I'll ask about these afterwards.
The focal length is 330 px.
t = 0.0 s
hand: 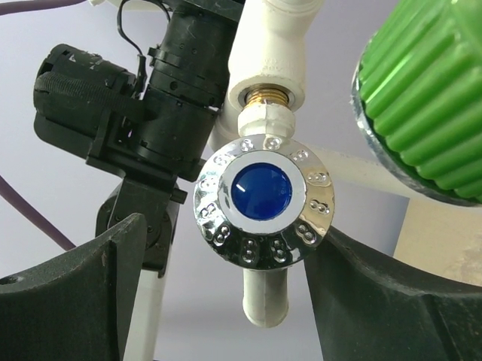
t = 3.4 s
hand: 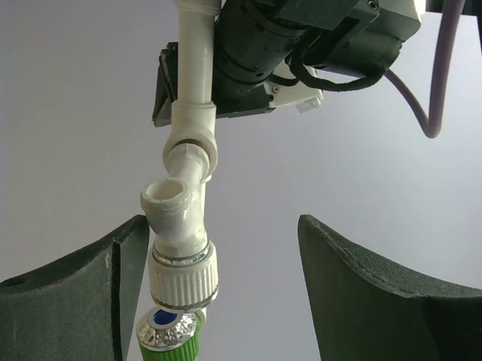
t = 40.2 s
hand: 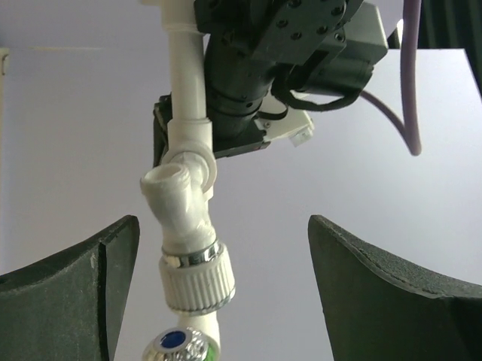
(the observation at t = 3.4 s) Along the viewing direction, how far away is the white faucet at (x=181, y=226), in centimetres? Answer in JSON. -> {"result_cm": 14.6}
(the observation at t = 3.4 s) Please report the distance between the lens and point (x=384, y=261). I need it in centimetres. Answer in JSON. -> {"result_cm": 9.3}
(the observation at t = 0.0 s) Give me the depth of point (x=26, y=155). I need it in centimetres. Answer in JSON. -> {"result_cm": 55.5}
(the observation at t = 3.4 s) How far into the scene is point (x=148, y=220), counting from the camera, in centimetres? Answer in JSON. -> {"result_cm": 14.2}
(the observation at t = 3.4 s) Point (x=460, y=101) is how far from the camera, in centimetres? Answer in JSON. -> {"result_cm": 86.8}
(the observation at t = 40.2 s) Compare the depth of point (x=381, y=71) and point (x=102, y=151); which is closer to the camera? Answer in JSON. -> {"result": "point (x=102, y=151)"}
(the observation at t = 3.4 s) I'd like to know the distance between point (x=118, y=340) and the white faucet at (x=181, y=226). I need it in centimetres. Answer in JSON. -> {"result_cm": 5.5}
